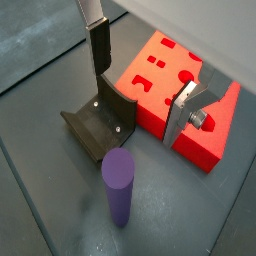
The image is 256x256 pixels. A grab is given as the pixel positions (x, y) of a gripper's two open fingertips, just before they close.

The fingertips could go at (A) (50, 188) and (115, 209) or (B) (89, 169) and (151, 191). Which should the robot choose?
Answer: B

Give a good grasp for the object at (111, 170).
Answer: [[94, 185], [143, 179]]

